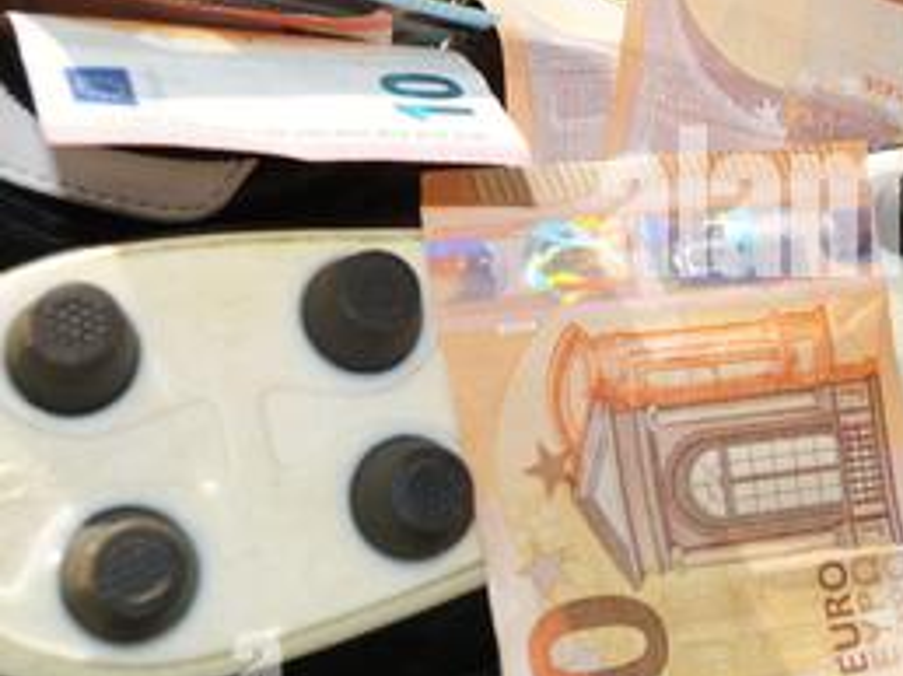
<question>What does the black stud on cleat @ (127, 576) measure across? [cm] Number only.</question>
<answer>2.2</answer>
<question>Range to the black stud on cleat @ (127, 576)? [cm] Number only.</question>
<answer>59.8</answer>
